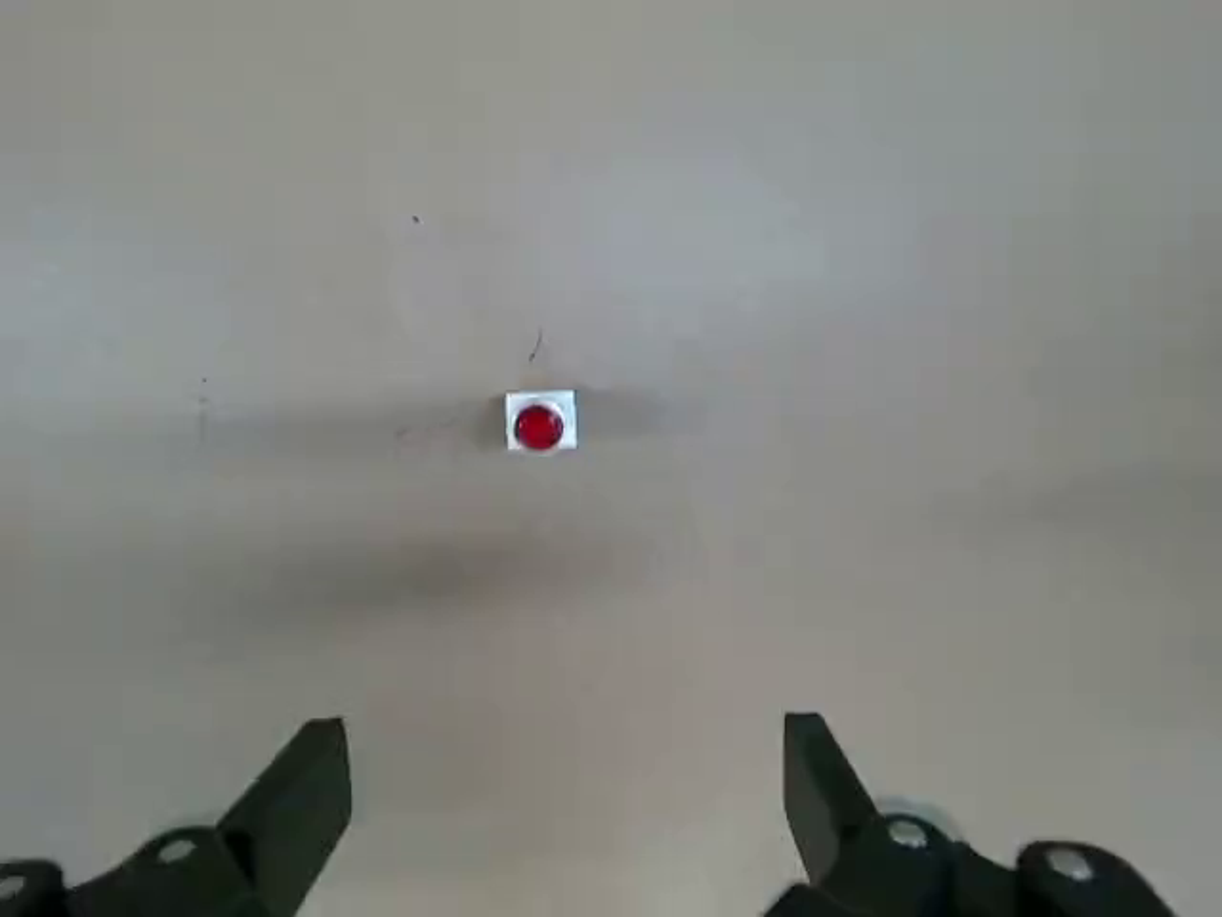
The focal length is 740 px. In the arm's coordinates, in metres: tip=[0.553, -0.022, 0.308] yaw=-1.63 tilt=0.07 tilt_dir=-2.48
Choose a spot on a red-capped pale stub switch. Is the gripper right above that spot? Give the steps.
Red-capped pale stub switch: at (541, 419)
Going straight down, the gripper lands at: (578, 469)
Gap right in the picture ≈ -0.018 m
Gap up in the picture ≈ 0.038 m
Picture right, in the arm's axes = (cos(yaw), sin(yaw)) = (cos(-1.63), sin(-1.63)) = (-0.059, -0.998)
Picture up, in the arm's axes = (-sin(yaw), cos(yaw)) = (0.998, -0.059)
Move = gap right × picture right + gap up × picture up = -0.018 × (-0.059, -0.998) + 0.038 × (0.998, -0.059) = (0.039, 0.016) m
New position = tip + move = (0.553, -0.022) + (0.039, 0.016) = (0.592, -0.006) m
Distance to move = √(0.039² + 0.016²) = 0.042 m
Lined up (within 0.02 m)? 0.042 ≥ 0.02, so no
